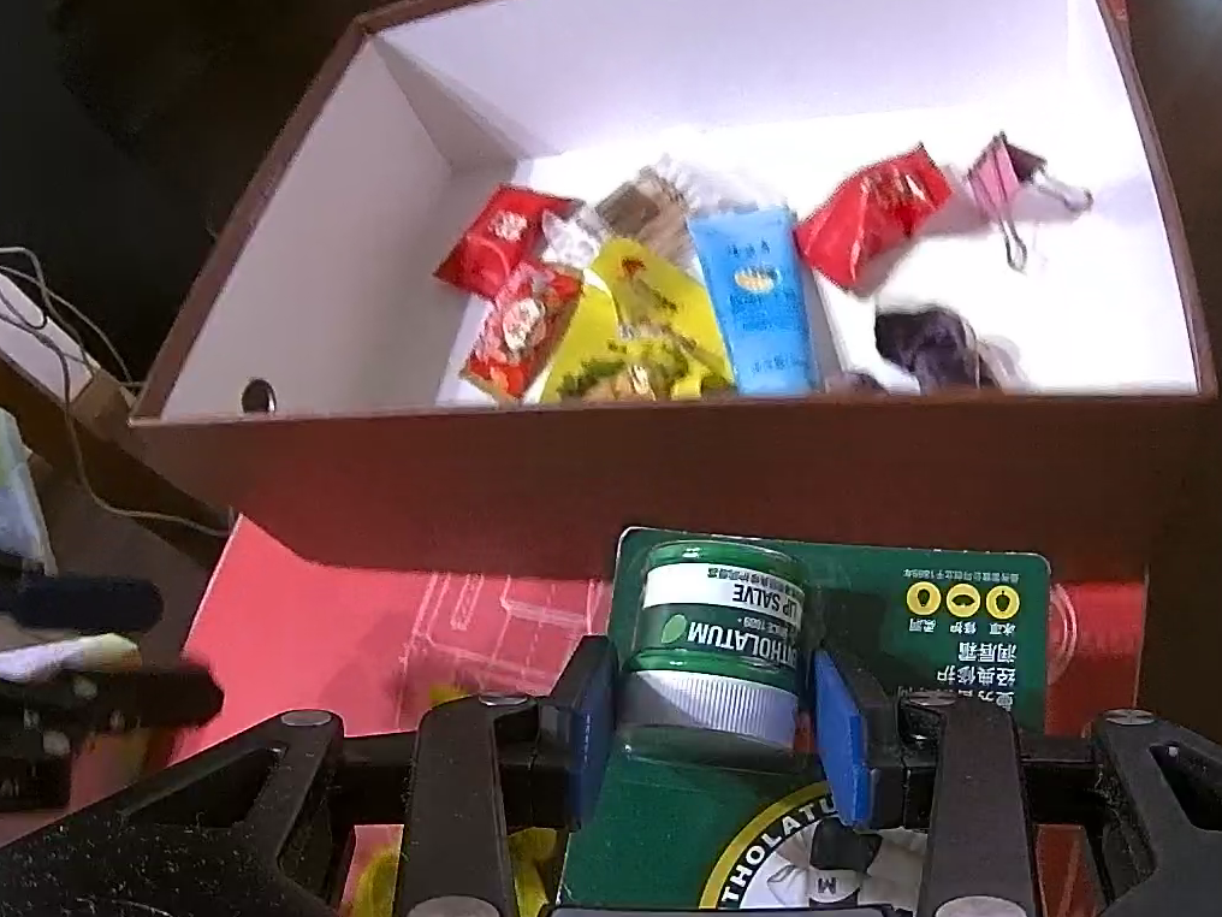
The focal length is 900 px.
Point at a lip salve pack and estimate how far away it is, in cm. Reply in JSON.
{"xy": [960, 636], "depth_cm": 15.1}
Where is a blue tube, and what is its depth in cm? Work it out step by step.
Location: (752, 299)
Opposite edges: (714, 313), (809, 291)
Span in pixels = √((809 − 714)² + (313 − 291)²) = 98 px
Physical span ≈ 3.9 cm
Distance from the camera = focal length × physical span / span in pixels = 900 × 3.9 / 98 = 35.8 cm
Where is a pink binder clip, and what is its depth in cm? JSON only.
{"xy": [1008, 184], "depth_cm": 33.8}
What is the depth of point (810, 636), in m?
0.141
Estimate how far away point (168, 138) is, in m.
2.047
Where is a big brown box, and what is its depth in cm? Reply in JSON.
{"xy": [671, 473], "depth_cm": 24.6}
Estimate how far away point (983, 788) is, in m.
0.076
